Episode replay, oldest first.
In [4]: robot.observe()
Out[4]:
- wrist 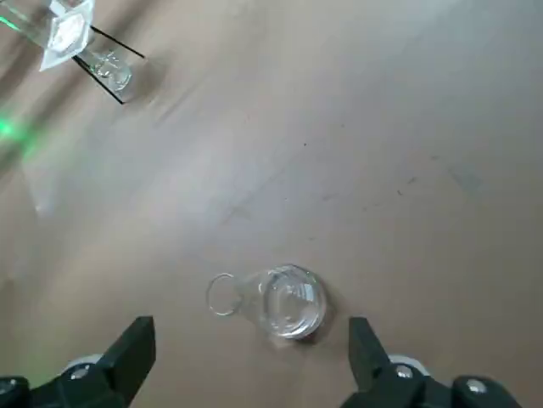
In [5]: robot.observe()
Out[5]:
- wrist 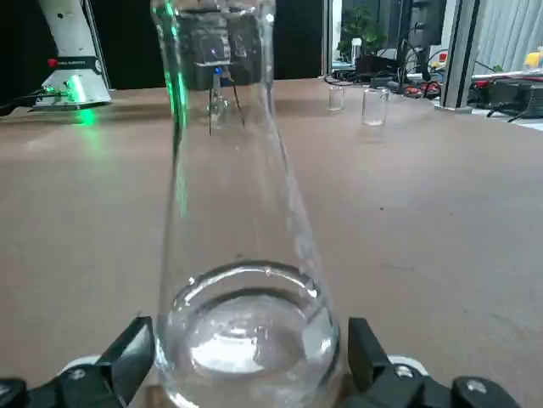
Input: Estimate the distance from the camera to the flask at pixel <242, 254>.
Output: About 19.9 cm from the camera.
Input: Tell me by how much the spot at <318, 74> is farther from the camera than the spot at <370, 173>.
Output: Close to 144.2 cm.
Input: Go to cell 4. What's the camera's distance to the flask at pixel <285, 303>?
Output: The depth is 40.0 cm.
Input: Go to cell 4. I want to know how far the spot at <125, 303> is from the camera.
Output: Looks like 51.9 cm.
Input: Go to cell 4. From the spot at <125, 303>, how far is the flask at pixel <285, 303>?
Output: Roughly 27.9 cm in a straight line.
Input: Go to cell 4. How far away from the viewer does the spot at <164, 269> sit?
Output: 50.4 cm or so.
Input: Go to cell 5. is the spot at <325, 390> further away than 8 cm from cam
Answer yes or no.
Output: Yes
